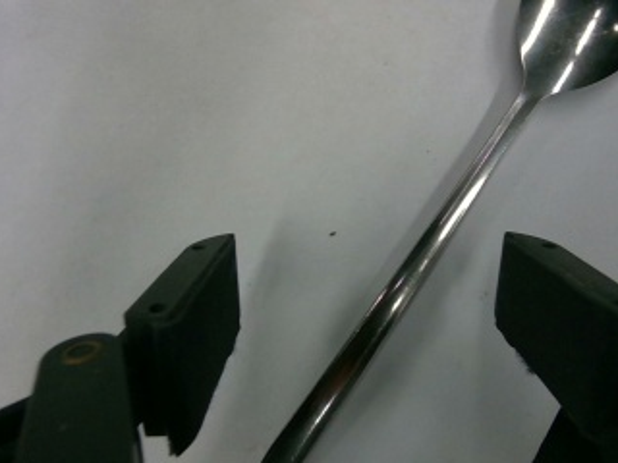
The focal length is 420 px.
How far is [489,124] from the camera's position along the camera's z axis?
116 mm

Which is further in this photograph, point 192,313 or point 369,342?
point 369,342

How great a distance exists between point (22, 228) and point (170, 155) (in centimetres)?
5.0

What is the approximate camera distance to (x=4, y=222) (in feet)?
0.425

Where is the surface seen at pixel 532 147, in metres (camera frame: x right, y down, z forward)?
(0.064, -0.024, 0.115)

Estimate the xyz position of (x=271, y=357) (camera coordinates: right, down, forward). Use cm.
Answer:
(-1.1, 3.7, 12.4)

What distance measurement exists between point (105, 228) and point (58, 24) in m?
0.061

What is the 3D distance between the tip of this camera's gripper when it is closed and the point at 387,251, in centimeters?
0.9

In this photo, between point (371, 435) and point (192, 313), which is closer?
point (192, 313)

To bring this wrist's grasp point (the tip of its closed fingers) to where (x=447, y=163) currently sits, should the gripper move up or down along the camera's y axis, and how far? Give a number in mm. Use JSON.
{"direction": "up", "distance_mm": 27}

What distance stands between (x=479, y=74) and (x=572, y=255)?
61mm

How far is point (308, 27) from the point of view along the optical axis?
120 mm

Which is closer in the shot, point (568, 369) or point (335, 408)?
point (568, 369)

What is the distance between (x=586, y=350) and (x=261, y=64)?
10.6 cm

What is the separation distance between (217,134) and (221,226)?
0.027 meters

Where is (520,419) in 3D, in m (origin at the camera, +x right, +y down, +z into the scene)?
(0.062, 0.055, 0.118)

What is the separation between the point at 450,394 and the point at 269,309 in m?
0.058

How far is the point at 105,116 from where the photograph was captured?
126 mm

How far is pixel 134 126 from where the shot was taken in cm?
12.5

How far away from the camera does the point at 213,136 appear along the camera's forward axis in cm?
12.3

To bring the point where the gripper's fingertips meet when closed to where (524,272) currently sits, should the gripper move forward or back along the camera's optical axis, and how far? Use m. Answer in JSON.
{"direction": "back", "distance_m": 0.028}

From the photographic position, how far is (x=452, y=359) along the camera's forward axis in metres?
0.119

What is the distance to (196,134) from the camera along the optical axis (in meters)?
0.124

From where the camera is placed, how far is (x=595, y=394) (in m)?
0.066

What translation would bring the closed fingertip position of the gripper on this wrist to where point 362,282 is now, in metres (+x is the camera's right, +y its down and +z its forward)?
(-0.001, 0.007, 0.008)
